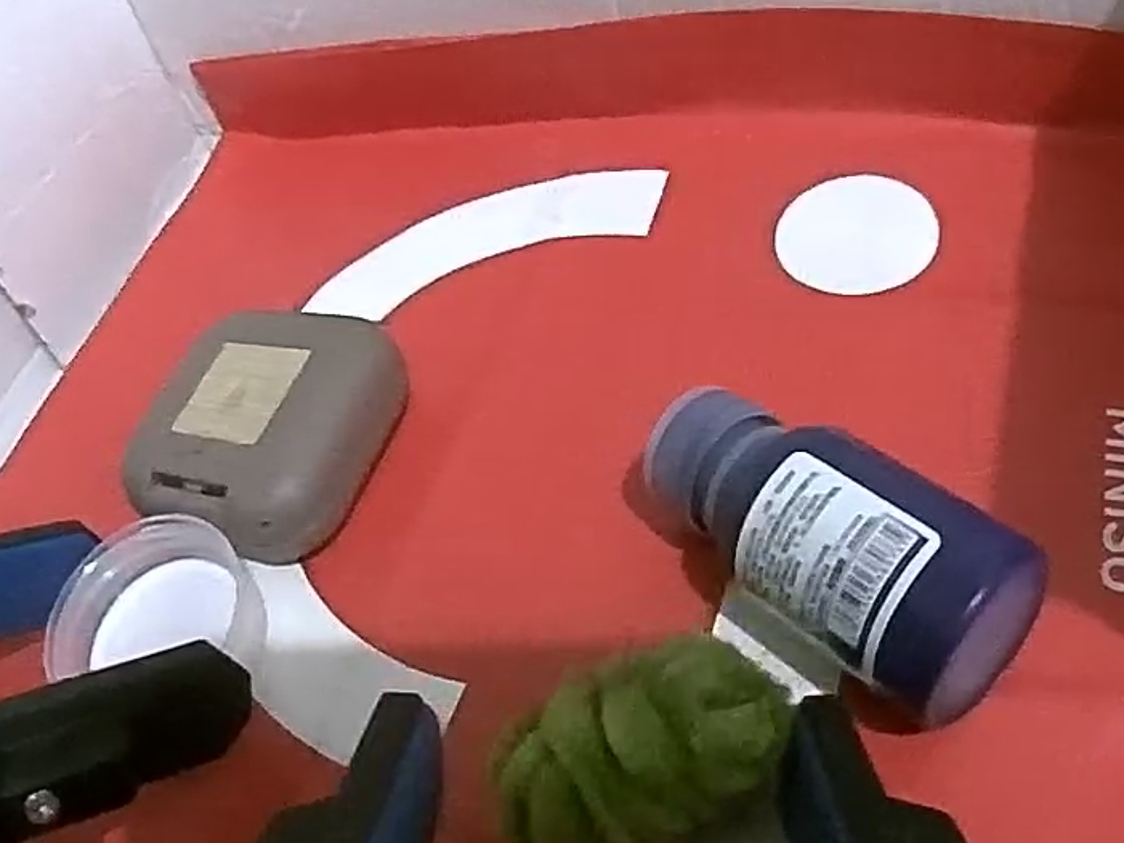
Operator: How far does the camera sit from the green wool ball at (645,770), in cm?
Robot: Somewhere near 11.2 cm.
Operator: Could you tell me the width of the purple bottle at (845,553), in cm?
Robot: Probably around 2.6 cm.
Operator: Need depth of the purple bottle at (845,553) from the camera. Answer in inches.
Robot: About 4.7 in from the camera.
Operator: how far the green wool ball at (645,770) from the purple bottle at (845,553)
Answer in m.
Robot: About 0.036 m apart.
